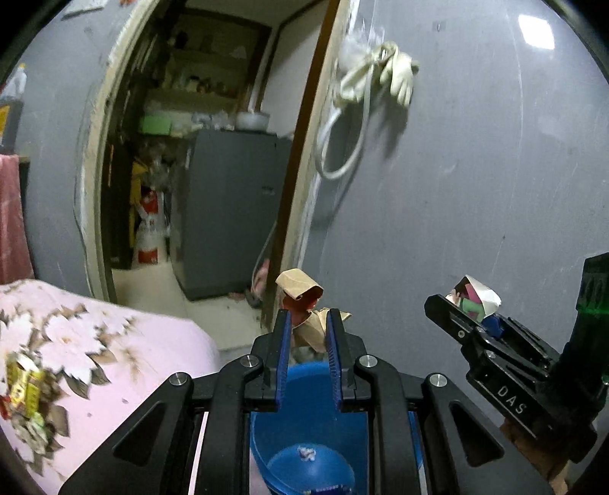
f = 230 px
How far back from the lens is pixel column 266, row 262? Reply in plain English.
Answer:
Relative to the camera, pixel column 266, row 262 sits at a depth of 121.5 centimeters.
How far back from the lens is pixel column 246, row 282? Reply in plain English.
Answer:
Relative to the camera, pixel column 246, row 282 sits at a depth of 125.4 centimeters.
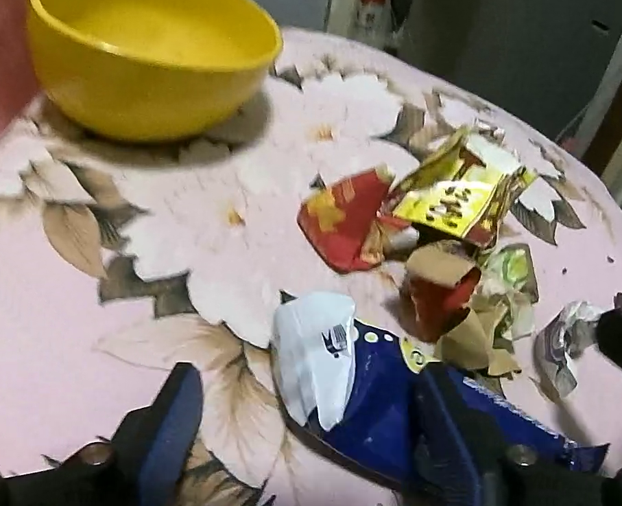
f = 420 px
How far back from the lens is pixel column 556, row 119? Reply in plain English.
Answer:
Relative to the camera, pixel column 556, row 119 sits at a depth of 107.0 centimeters.
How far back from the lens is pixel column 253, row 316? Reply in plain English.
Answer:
Relative to the camera, pixel column 253, row 316 sits at a depth of 14.8 centimeters.
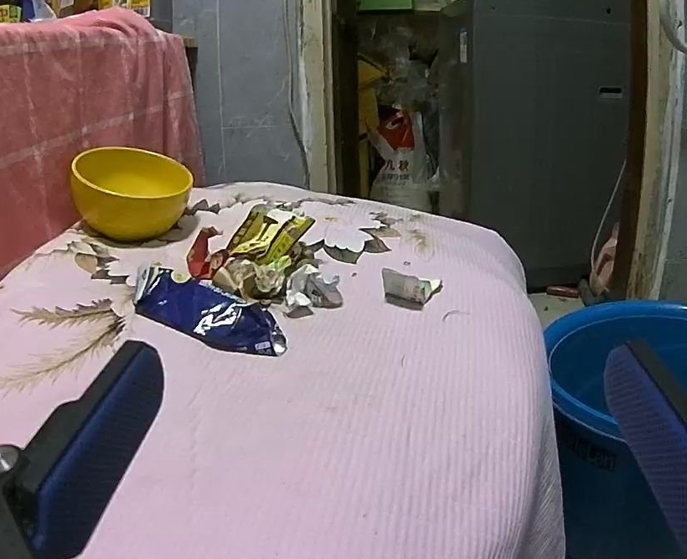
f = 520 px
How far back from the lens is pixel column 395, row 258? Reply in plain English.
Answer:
Relative to the camera, pixel column 395, row 258 sits at a depth of 48.7 centimeters.
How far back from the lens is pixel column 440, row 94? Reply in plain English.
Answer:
Relative to the camera, pixel column 440, row 94 sits at a depth of 166.8 centimeters.
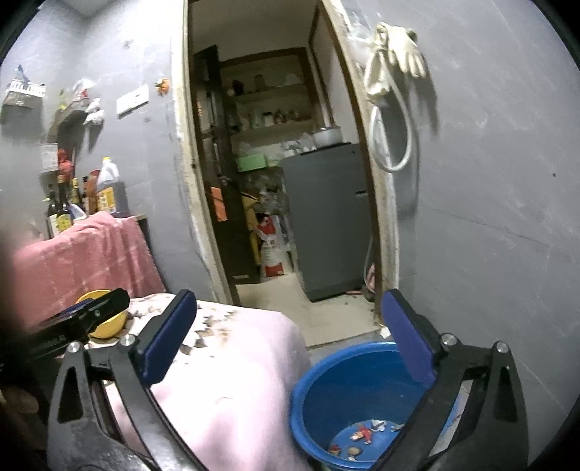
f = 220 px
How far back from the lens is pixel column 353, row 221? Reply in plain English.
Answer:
Relative to the camera, pixel column 353, row 221 sits at a depth of 118.8 centimeters.
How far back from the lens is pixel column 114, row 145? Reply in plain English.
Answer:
Relative to the camera, pixel column 114, row 145 sits at a depth of 69.5 centimeters.
